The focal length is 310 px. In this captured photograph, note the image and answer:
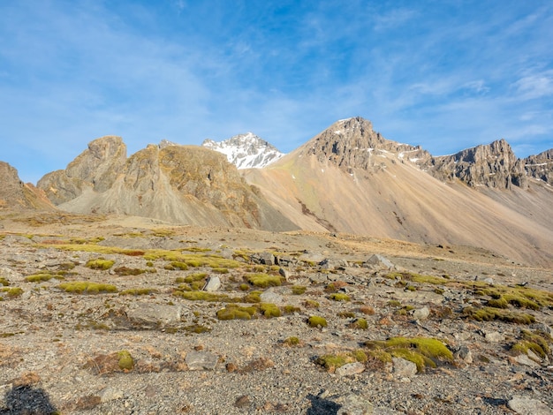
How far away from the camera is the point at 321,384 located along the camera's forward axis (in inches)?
645

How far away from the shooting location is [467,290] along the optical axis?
47969 millimetres

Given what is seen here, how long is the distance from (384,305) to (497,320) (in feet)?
37.3

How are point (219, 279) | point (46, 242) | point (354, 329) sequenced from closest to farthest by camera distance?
1. point (354, 329)
2. point (219, 279)
3. point (46, 242)

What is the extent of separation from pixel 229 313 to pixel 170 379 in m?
12.2

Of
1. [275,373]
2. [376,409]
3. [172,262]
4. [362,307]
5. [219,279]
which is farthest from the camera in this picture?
[172,262]

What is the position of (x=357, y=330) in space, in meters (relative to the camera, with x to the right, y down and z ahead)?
(6.89, 10.50, 26.58)

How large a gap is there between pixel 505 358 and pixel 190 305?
2669cm

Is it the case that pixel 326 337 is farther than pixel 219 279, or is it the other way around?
pixel 219 279

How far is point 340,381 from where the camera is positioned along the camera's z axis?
1691 centimetres

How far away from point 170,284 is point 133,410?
2758 centimetres

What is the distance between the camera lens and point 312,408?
14.1 m

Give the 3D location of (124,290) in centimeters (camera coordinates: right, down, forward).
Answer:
(-1661, 910, 3400)

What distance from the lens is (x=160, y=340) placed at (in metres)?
22.0

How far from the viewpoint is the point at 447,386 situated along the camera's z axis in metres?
17.0

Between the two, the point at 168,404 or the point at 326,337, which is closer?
the point at 168,404

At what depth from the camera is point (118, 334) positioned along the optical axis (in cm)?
2297

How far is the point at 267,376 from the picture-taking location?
56.2 ft

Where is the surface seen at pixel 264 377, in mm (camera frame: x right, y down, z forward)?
(-650, 9267, 17000)

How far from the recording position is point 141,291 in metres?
34.2

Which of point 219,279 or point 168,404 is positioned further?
point 219,279

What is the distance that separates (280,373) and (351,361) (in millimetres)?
4471

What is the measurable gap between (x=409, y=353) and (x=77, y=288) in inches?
1290
